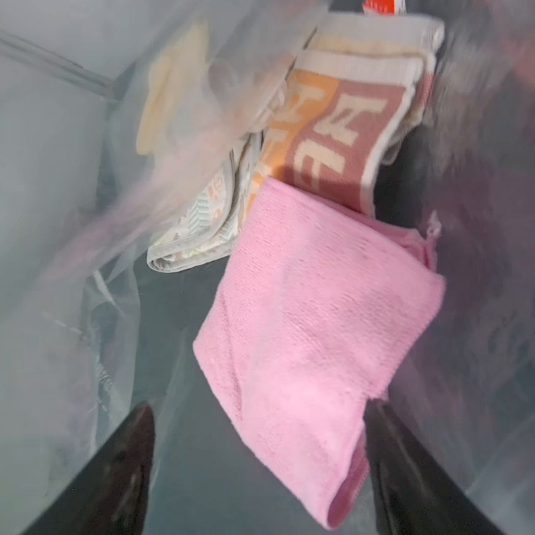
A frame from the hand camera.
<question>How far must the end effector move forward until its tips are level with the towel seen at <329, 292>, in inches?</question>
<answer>3.4 in</answer>
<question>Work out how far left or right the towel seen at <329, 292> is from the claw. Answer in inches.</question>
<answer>right 1.8 in</answer>
